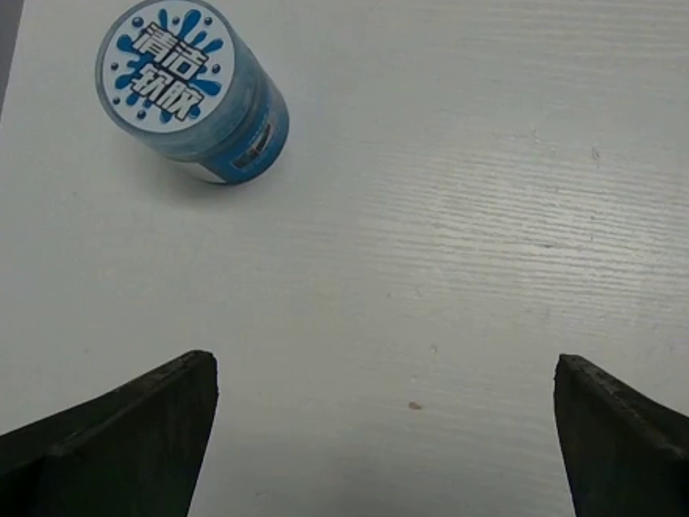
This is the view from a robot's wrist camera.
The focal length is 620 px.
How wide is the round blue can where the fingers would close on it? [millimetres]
58 mm
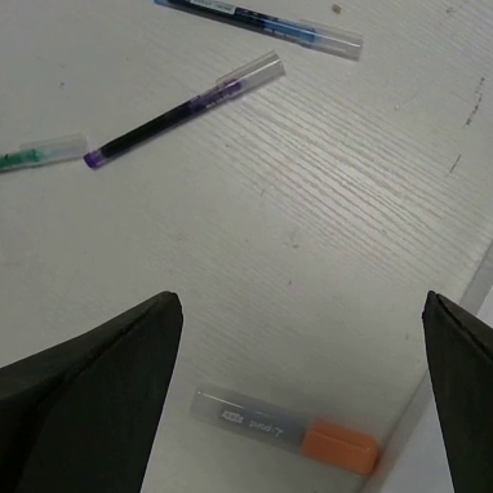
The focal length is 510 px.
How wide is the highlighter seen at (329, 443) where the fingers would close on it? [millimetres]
24 mm
